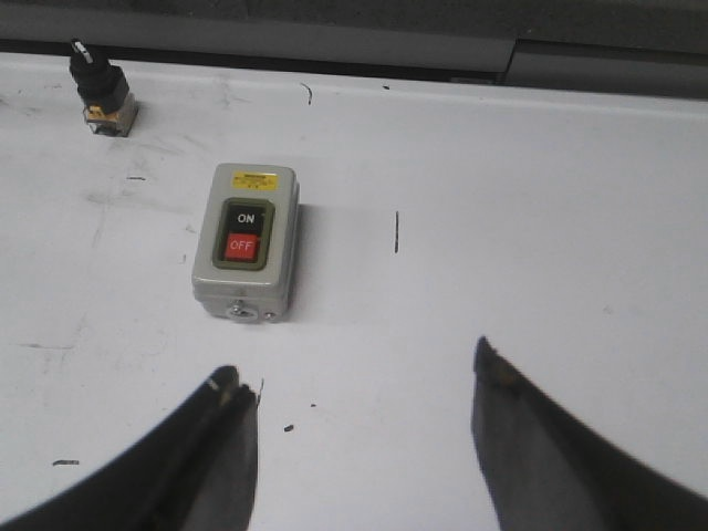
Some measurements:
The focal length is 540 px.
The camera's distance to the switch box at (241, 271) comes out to 33.1 cm.
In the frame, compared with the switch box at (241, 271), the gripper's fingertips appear lower.
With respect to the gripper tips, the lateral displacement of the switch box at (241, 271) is 7.1 cm to the left.
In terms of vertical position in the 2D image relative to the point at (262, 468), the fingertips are further up.
